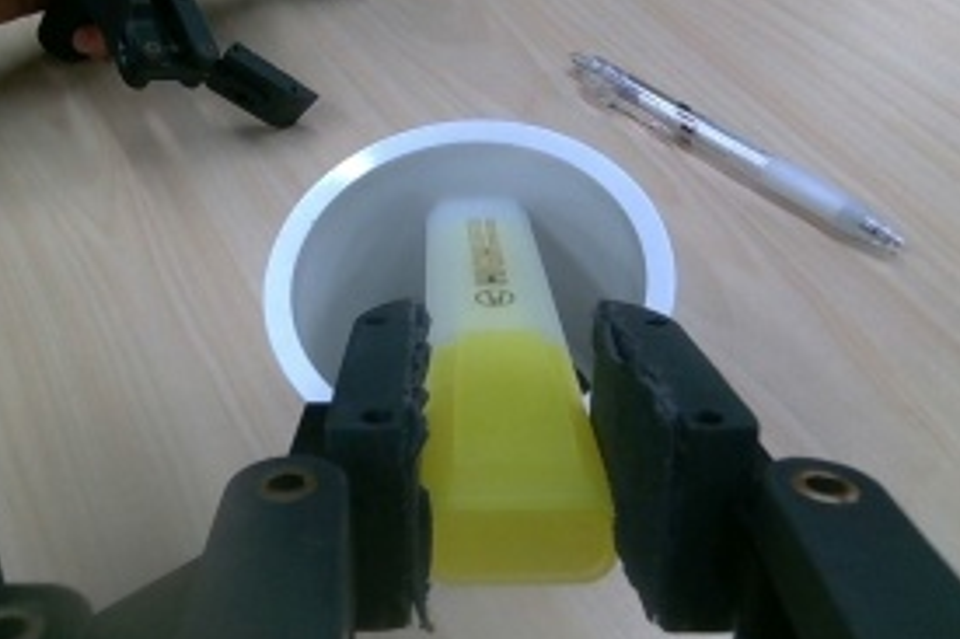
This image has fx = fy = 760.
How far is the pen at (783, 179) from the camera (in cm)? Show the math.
True span ≈ 14.4 cm
Endpoints: (575, 66), (903, 245)
Span in pixels = √((903 - 575)² + (245 - 66)²) = 374 px
Depth = focal length · true span / span in pixels = 760 · 14.4 / 374 = 29.3 cm
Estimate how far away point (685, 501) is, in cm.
7.6
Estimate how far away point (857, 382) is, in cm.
23.6
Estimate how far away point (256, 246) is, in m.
0.29
